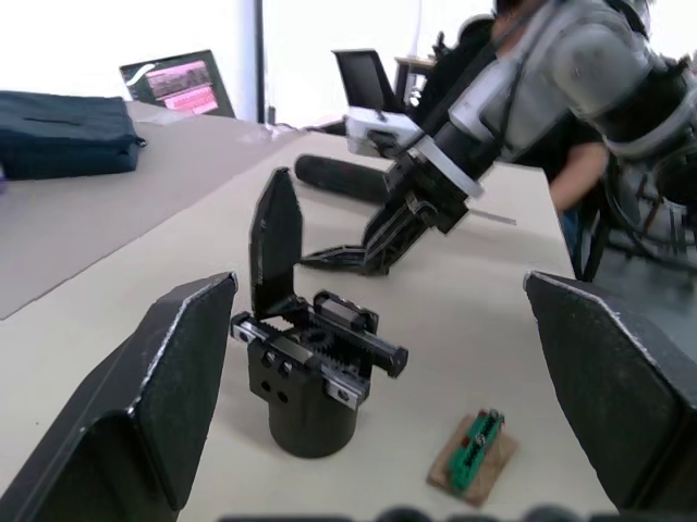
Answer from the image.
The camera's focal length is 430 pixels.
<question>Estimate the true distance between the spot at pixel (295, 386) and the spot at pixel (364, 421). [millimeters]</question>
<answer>72 millimeters</answer>
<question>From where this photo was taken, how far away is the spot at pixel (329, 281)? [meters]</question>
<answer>0.364 meters</answer>
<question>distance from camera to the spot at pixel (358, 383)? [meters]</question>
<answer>0.189 meters</answer>
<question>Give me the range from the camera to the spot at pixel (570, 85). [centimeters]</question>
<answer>28.5 centimeters</answer>
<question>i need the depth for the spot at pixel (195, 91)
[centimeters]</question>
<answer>116.0 centimeters</answer>
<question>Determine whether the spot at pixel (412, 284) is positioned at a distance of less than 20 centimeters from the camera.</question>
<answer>No</answer>
